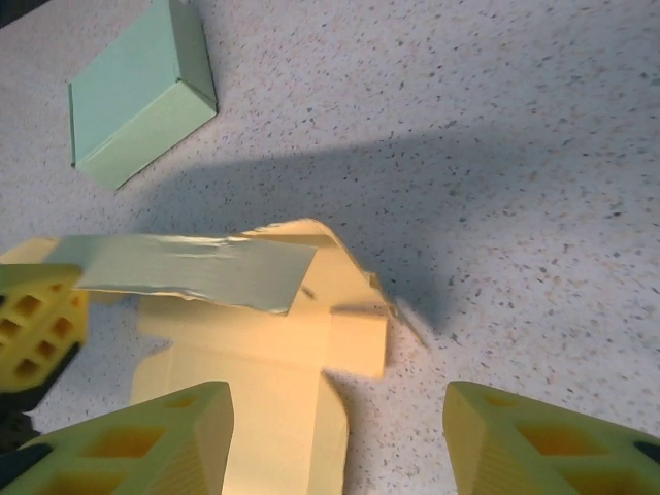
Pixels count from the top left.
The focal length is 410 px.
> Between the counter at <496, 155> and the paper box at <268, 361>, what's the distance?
0.198 metres
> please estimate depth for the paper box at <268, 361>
0.282 metres
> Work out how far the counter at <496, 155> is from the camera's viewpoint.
0.231 metres
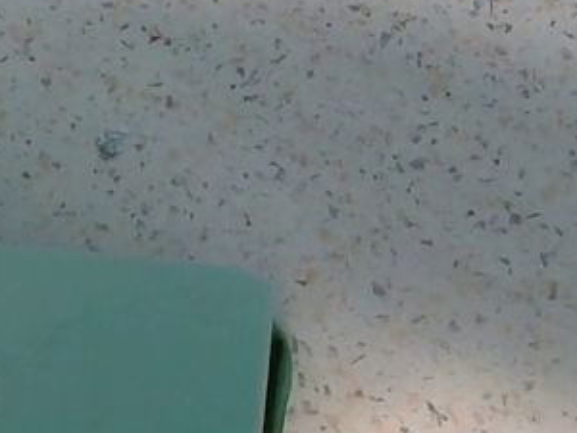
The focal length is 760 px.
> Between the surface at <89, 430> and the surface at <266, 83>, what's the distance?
0.143 metres
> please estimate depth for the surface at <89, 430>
0.077 metres
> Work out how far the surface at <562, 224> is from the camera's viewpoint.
0.202 metres
